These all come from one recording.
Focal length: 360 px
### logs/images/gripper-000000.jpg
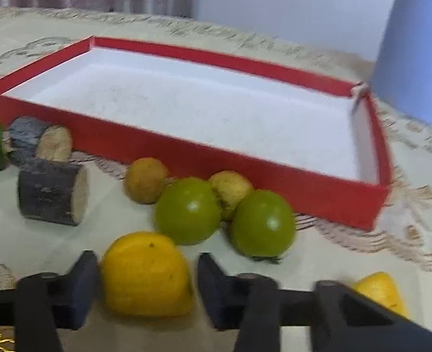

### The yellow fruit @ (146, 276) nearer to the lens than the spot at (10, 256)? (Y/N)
Y.

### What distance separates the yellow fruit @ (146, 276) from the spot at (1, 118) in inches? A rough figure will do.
8

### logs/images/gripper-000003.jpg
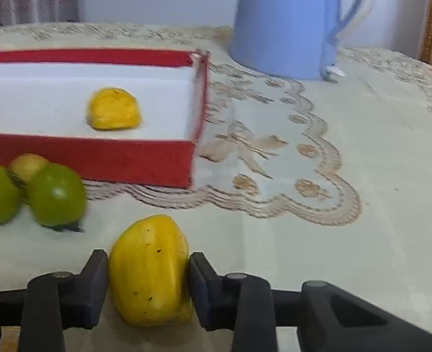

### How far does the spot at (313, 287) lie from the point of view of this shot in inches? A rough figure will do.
4

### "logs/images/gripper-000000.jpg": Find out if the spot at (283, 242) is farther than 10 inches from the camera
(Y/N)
N.

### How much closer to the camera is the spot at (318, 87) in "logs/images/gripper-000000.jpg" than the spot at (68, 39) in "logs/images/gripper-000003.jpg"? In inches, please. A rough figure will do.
6

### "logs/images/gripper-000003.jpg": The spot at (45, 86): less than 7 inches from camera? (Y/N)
N.

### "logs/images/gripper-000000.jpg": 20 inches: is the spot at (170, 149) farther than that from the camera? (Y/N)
N.

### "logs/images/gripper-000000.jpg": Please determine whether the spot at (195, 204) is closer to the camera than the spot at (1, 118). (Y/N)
Y.

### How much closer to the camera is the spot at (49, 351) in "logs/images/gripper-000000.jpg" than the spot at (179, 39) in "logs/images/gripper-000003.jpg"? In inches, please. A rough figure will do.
20

